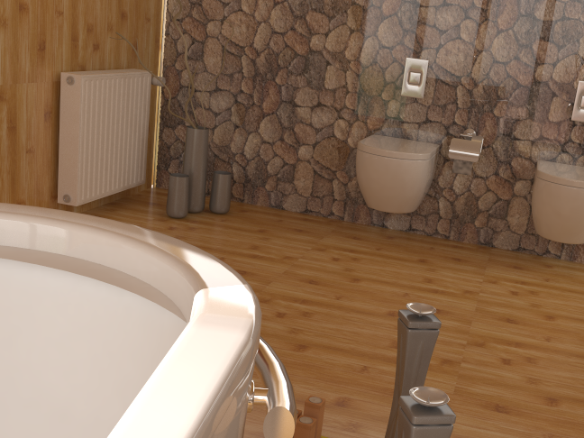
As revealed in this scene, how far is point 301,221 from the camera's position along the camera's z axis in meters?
4.38

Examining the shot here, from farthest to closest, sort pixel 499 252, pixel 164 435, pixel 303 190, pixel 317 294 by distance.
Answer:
pixel 303 190
pixel 499 252
pixel 317 294
pixel 164 435

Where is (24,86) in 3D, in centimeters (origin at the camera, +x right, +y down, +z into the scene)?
(-112, -56, 347)

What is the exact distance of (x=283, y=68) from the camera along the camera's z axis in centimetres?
439

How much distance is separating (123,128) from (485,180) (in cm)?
188

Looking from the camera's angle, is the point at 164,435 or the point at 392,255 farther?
the point at 392,255

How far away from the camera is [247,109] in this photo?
14.8 ft

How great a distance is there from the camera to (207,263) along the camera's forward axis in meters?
1.21

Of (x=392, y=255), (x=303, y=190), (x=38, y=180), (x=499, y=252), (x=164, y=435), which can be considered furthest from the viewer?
(x=303, y=190)

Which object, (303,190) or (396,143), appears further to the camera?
(303,190)

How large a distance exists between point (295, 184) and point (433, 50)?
41.3 inches

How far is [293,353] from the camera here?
8.62 ft

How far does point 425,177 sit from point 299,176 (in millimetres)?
842

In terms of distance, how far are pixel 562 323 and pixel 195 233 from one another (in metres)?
1.76

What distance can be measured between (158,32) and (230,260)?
1.63 m

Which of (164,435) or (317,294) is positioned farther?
(317,294)

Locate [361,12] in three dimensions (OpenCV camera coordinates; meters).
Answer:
(0.37, -1.08, 4.21)

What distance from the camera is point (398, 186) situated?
387 centimetres

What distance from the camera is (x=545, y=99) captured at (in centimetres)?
402

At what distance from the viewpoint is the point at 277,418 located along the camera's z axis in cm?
103

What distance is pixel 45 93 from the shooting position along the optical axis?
3.62m

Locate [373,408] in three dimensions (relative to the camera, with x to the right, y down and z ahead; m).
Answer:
(0.24, 0.55, 2.30)

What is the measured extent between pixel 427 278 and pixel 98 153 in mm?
1669
